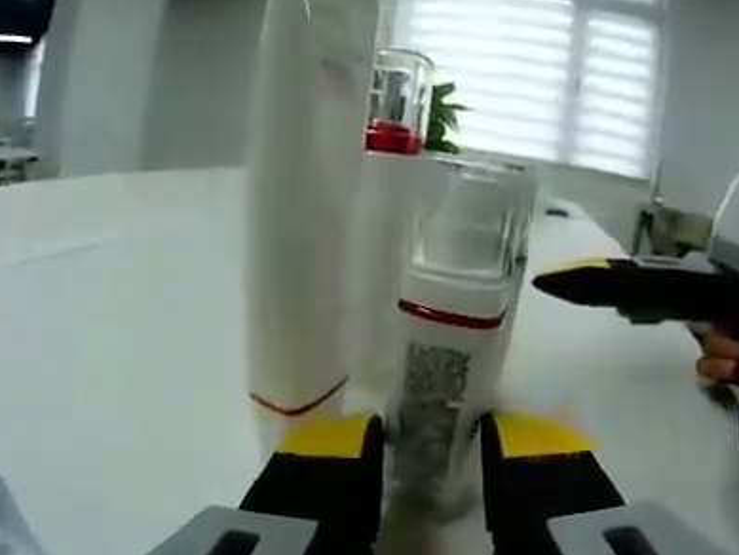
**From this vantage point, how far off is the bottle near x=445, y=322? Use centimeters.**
9.8 centimetres

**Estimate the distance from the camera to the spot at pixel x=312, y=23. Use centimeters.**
9.9 centimetres

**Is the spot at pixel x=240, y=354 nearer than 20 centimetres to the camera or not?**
No

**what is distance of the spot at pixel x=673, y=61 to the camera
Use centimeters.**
167.2 centimetres

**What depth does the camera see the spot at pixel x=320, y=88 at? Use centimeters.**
11.0 centimetres

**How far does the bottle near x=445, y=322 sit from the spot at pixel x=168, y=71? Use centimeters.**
407.0 centimetres

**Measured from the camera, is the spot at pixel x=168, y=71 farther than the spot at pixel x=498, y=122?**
Yes

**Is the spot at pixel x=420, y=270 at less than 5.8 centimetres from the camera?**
No

